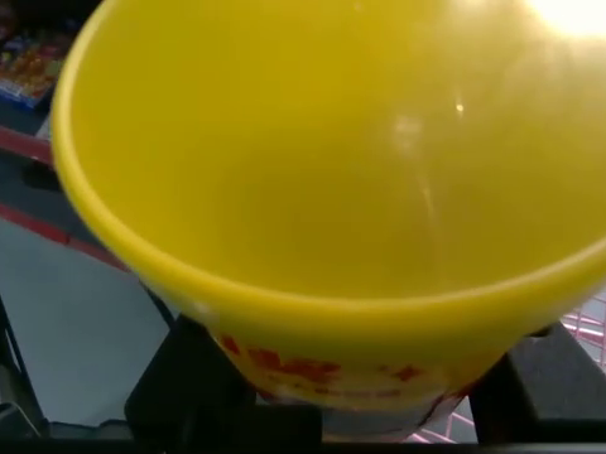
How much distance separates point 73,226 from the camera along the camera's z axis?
1.134 metres

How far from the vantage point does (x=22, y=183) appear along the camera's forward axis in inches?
49.55

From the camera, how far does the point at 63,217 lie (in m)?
1.159

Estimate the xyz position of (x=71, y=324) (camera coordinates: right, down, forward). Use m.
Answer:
(-0.608, 0.258, 1.111)

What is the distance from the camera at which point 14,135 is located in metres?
0.770

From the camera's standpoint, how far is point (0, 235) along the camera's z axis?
1293 mm

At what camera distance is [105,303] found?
112.1 centimetres

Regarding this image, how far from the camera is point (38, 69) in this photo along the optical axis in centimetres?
81.1

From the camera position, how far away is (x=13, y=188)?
1.256 metres

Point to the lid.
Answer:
(383, 165)

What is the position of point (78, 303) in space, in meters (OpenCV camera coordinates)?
(-0.602, 0.206, 1.136)
